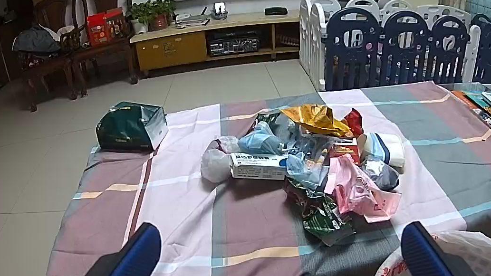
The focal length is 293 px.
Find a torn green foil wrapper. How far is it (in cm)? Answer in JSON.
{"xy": [325, 217], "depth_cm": 39.7}
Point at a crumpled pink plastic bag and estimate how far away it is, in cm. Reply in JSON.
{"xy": [356, 192], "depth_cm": 40.6}
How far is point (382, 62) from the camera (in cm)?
178.1
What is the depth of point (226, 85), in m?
2.137
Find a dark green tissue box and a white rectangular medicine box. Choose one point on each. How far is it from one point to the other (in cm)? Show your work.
Dark green tissue box: pixel (130, 126), depth: about 58.3 cm
White rectangular medicine box: pixel (258, 165), depth: about 47.6 cm
Gap in the image plane: about 30.1 cm
Depth gap = 58.3 - 47.6 = 10.7 cm
Total distance = sqrt(gap in the image plane^2 + depth gap^2) = sqrt(30.1^2 + 10.7^2) = 31.9 cm
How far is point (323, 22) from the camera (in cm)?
164.2
